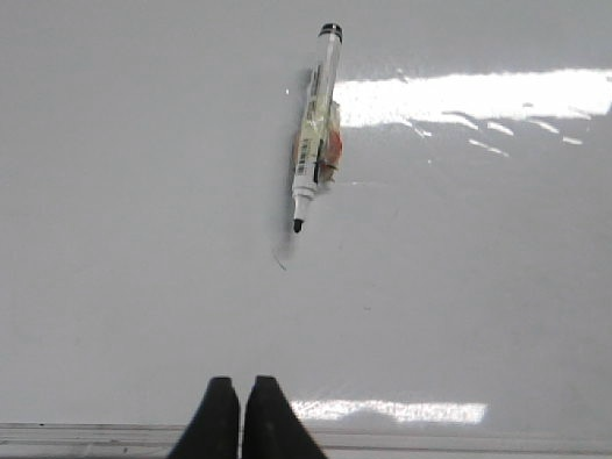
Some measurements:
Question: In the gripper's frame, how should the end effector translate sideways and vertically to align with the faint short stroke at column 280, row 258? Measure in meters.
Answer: 0.03 meters to the right, then 0.05 meters down

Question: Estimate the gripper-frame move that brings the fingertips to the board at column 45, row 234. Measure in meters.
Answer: 0.12 meters to the left, then 0.04 meters down, then 0.24 meters forward

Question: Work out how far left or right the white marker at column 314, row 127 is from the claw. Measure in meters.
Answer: 0.05 meters to the right

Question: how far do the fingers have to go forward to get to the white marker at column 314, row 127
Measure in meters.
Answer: 0.25 meters

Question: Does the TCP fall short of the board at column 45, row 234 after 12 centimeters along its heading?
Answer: yes

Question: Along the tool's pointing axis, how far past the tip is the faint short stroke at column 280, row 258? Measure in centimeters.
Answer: 23 centimeters

